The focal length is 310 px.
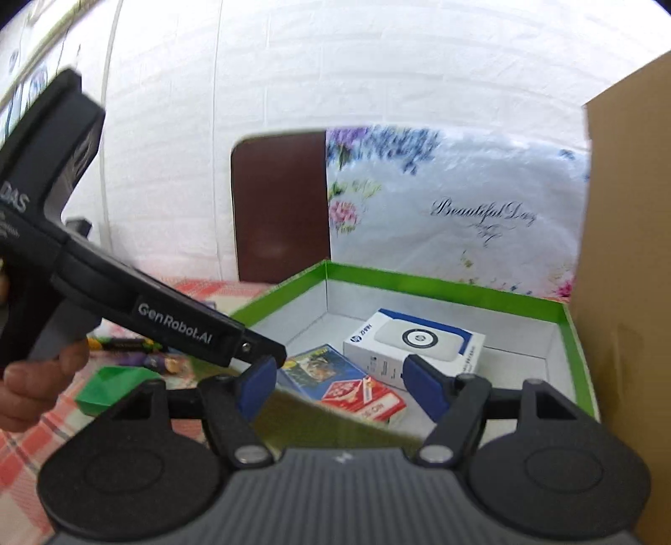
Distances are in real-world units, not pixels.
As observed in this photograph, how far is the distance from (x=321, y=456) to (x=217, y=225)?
0.546 metres

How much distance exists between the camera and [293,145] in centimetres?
44.7

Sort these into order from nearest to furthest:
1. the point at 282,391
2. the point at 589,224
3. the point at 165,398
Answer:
the point at 165,398, the point at 282,391, the point at 589,224

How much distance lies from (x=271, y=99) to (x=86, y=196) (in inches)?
21.37

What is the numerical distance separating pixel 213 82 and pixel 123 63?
305mm

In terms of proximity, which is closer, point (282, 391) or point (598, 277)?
point (282, 391)

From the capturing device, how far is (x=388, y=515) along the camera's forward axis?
0.038 meters

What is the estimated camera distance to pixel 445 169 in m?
0.416

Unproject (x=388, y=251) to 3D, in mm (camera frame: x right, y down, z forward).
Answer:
(72, -59, 471)

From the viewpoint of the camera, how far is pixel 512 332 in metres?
0.287

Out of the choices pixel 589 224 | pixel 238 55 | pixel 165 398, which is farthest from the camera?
pixel 238 55

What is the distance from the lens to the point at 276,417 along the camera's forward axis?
0.175 meters

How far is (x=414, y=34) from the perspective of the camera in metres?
0.364

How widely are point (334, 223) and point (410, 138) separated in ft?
0.567

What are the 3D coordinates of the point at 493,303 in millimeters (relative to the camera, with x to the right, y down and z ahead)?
(154, 13, 291)

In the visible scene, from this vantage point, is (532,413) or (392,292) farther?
(392,292)

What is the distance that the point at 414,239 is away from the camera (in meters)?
0.457

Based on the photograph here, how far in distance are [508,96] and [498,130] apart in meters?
0.066

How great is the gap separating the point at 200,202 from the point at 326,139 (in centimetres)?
26.1

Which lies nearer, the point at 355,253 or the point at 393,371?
the point at 393,371

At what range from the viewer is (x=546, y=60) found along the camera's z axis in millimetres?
331

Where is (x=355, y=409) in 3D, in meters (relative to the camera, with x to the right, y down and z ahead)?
(0.010, 0.087, 0.216)

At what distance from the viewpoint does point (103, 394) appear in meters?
0.202
